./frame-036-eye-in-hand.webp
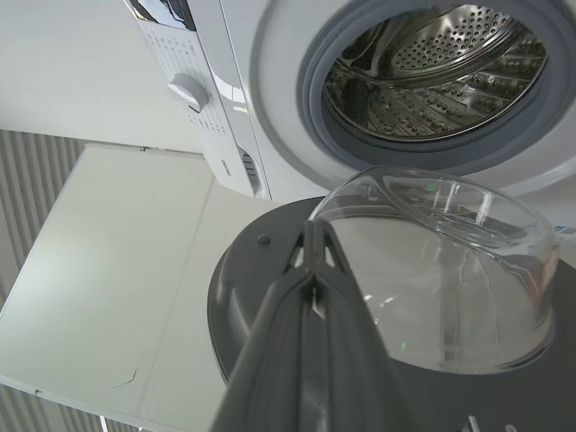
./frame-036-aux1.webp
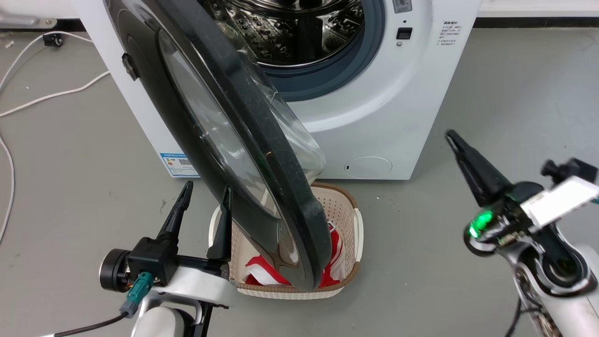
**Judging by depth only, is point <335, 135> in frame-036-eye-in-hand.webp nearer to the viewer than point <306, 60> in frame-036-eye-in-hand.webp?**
Nope.

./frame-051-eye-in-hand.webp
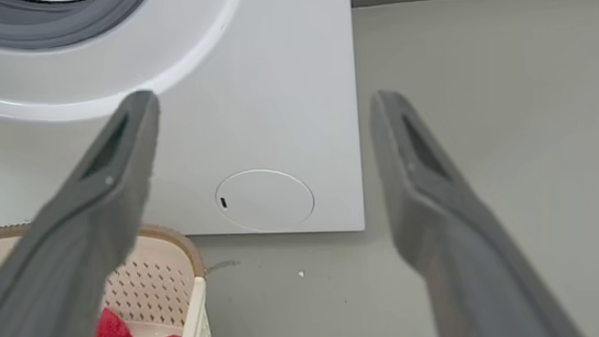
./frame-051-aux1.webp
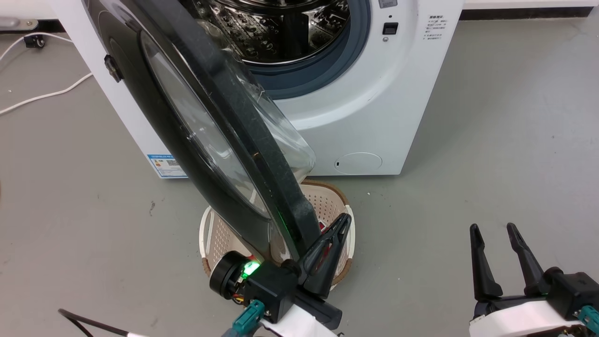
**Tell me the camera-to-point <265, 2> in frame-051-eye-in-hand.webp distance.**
17.8 inches.

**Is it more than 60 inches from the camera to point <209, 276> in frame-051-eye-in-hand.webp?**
Nope.

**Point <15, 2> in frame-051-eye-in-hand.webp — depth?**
20.8 inches.

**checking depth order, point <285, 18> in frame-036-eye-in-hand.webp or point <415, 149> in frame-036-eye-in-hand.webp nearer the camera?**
Point <285, 18> in frame-036-eye-in-hand.webp.

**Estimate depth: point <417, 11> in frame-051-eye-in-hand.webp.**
42.0 inches.

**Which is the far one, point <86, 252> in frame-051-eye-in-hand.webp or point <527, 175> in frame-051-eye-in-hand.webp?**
Point <527, 175> in frame-051-eye-in-hand.webp.

